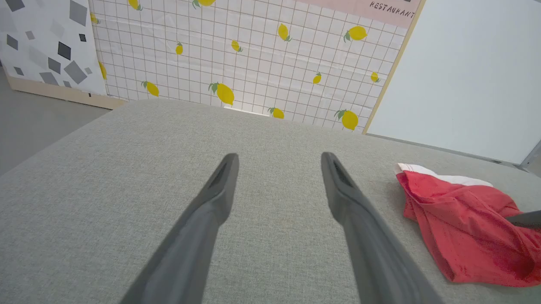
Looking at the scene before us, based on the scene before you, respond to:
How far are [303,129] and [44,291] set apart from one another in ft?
1.331

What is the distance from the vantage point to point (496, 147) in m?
1.148

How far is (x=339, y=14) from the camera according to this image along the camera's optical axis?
750 millimetres

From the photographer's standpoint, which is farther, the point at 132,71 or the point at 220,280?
the point at 132,71

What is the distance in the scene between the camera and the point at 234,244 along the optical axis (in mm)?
208

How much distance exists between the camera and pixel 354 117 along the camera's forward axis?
3.163 feet

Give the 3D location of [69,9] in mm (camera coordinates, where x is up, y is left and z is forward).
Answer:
(584, 827, 793)

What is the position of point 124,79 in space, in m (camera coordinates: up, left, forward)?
(0.342, 0.680, 0.955)

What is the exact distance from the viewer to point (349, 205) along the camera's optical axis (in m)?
0.078

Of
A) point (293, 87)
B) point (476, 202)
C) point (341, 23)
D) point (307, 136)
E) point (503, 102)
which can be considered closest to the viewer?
point (476, 202)

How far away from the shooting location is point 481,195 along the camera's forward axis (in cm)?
25.8

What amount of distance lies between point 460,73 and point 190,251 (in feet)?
4.394

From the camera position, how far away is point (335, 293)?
189mm

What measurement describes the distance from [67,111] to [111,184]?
3.732ft

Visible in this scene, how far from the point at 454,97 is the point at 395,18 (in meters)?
0.576

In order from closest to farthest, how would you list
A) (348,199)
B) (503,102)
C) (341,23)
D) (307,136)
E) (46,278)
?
(348,199) → (46,278) → (307,136) → (341,23) → (503,102)

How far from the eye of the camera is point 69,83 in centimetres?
99.6

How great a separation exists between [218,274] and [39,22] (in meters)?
1.339

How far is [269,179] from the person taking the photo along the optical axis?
0.287 metres

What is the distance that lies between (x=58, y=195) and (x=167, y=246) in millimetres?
256

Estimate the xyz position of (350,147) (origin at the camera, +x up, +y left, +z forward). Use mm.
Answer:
(9, -154, 404)

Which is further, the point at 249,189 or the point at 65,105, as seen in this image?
the point at 65,105

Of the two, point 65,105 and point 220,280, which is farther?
point 65,105
